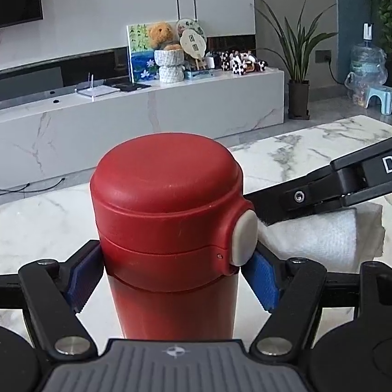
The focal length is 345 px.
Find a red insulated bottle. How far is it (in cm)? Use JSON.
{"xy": [171, 225], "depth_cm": 10.3}
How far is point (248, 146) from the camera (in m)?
0.603
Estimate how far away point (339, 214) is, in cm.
13.9
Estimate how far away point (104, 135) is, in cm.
152.0
